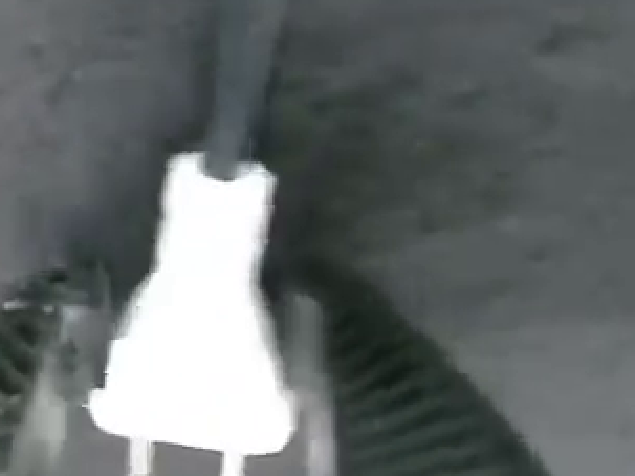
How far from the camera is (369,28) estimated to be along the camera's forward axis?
0.289 feet

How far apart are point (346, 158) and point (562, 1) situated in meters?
0.026

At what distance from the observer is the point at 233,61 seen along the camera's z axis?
87 mm

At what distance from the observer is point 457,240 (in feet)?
0.359

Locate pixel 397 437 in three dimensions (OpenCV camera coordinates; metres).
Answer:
(0.008, 0.020, 0.099)

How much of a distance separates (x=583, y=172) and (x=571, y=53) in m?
0.015

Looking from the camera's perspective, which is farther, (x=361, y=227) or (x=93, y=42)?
(x=361, y=227)

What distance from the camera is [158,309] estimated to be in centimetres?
10.9

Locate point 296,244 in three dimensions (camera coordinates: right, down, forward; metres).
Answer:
(-0.002, 0.001, 0.110)

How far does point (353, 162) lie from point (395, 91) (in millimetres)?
10

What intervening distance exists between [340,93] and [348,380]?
0.104ft

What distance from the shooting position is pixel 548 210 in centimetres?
10.6

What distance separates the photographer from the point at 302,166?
0.333ft

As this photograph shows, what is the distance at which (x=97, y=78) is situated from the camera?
3.50 inches

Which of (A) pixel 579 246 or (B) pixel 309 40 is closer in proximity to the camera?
(B) pixel 309 40

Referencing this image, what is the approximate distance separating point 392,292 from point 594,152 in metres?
0.029

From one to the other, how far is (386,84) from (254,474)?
0.270 ft

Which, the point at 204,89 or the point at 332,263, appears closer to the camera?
the point at 204,89

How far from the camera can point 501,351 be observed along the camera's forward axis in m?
0.126

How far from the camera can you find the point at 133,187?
0.102 metres

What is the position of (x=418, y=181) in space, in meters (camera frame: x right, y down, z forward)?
(0.011, -0.006, 0.103)
